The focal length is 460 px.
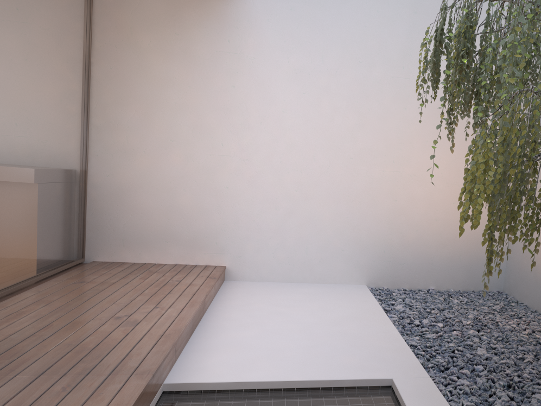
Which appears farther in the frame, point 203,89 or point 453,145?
point 203,89

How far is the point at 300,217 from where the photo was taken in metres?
4.34

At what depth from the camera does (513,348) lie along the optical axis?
8.95ft

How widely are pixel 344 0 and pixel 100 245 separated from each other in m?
2.98

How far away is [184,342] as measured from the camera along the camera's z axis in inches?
108

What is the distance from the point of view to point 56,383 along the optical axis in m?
2.01

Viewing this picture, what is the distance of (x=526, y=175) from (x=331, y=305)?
2.42 m

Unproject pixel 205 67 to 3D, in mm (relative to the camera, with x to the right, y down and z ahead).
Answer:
(-535, -1152, 4293)

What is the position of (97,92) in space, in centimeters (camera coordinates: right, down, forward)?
(-136, -89, 434)

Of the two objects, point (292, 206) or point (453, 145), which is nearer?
point (453, 145)

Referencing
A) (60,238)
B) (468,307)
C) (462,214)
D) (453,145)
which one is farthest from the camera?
(60,238)

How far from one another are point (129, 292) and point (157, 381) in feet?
4.29

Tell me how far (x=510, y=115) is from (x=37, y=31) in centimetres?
314

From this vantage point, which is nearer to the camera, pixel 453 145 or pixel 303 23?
pixel 453 145

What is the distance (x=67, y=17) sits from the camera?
12.8 feet

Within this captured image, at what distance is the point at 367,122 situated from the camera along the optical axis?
14.0ft

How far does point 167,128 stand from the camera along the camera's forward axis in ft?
14.2

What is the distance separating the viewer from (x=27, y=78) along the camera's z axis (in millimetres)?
3453

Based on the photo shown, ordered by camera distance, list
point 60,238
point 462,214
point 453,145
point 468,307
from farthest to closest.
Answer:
point 60,238
point 468,307
point 453,145
point 462,214

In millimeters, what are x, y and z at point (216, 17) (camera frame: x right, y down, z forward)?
(-450, -1560, 4263)

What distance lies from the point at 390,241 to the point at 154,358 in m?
2.67

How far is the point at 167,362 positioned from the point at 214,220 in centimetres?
211

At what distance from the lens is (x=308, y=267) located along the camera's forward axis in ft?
14.3
